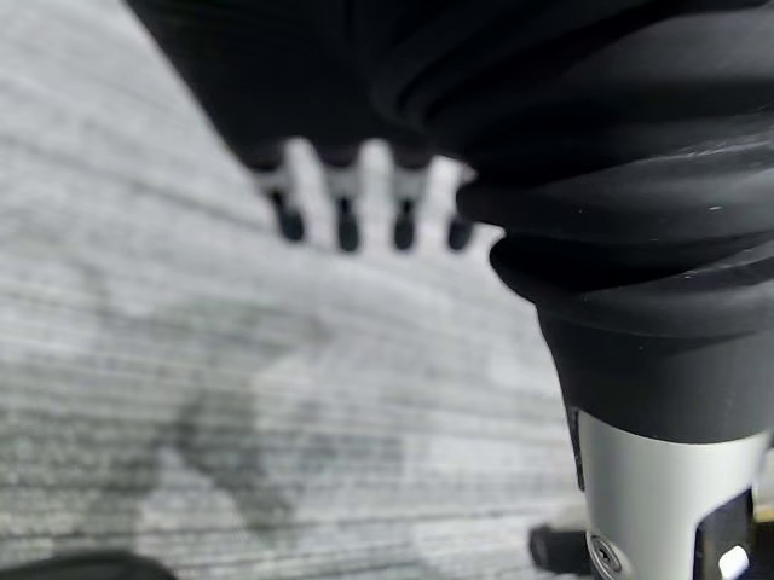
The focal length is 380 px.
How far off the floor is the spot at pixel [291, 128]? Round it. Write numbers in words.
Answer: eight inches
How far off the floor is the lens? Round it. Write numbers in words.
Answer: eleven inches
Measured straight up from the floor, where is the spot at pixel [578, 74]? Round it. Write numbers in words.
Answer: ten inches
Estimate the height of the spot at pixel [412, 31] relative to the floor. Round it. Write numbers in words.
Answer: ten inches
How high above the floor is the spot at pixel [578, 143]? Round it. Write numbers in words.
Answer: ten inches
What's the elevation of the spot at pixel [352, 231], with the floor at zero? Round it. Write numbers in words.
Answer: six inches
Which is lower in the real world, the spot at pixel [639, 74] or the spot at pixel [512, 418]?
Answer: the spot at pixel [512, 418]
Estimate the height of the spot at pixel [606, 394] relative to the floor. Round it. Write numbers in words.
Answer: nine inches
